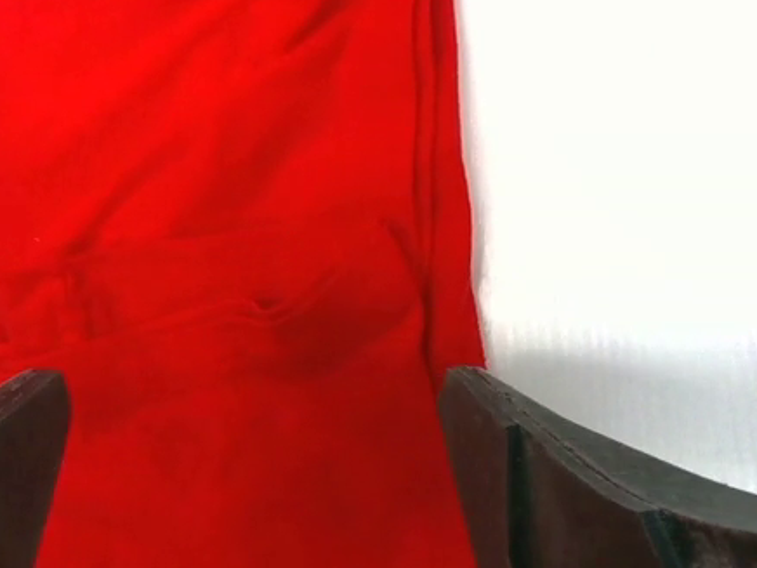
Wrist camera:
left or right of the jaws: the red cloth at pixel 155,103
left
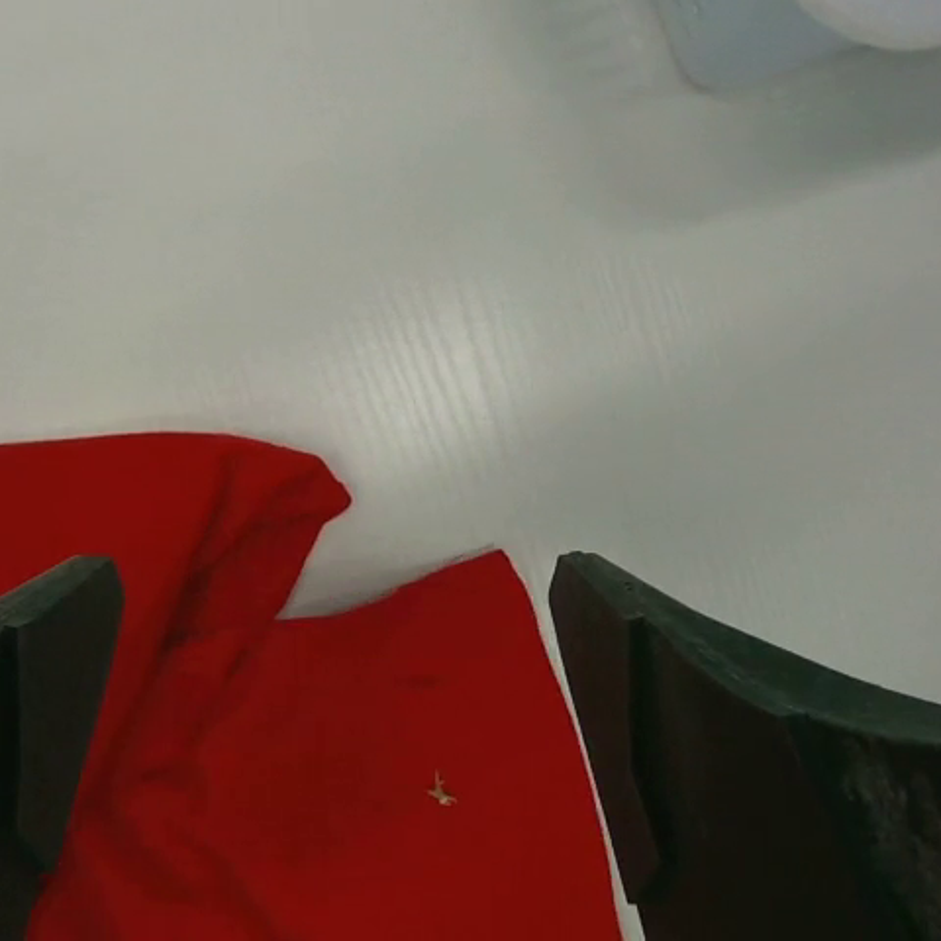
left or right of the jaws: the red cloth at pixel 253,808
left
